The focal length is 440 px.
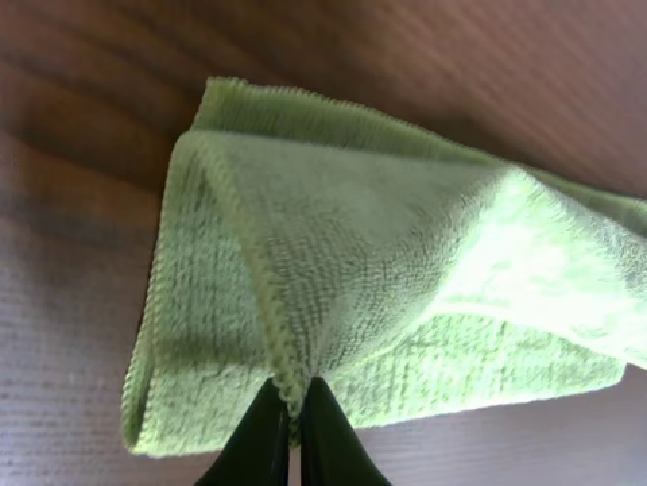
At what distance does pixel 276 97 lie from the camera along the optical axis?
131mm

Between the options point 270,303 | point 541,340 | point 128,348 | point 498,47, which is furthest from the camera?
point 541,340

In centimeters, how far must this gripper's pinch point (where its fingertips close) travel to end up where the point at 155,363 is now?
5.0

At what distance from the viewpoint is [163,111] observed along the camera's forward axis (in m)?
0.117

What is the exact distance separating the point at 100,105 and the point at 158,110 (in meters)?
0.015

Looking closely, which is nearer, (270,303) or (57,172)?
(270,303)

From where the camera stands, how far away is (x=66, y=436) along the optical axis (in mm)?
126

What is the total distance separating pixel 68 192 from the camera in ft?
0.356

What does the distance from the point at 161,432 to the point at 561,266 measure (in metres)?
0.164

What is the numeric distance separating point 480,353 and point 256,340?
0.361 feet

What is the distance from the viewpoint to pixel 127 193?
0.384ft

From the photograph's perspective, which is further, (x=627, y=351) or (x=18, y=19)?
(x=627, y=351)

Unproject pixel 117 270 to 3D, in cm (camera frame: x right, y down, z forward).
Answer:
(-5.9, 0.8, 12.1)

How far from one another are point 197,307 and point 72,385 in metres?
0.043

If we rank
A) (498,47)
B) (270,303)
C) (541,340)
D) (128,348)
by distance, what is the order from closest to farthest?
(270,303), (128,348), (498,47), (541,340)

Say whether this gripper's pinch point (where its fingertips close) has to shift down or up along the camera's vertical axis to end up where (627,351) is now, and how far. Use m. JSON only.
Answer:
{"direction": "down", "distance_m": 0.023}

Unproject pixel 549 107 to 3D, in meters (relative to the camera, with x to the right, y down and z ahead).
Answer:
(0.107, -0.064, 0.215)

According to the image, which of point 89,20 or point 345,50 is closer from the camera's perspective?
point 89,20

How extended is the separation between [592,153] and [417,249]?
0.188 meters

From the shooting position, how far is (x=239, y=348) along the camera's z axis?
5.23 inches

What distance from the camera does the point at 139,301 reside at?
127mm

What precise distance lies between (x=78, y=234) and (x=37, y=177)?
0.058 ft

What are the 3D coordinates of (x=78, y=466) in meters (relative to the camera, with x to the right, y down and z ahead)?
(-0.077, 0.070, 0.130)

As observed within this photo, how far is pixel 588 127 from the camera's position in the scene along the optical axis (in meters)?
0.238

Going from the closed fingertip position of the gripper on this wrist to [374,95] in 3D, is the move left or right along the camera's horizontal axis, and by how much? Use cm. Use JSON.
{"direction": "right", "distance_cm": 2.5}

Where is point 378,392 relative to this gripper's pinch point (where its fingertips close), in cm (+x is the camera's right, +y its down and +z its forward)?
(2.8, 2.3, 7.4)

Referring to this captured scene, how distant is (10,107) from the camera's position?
0.317ft
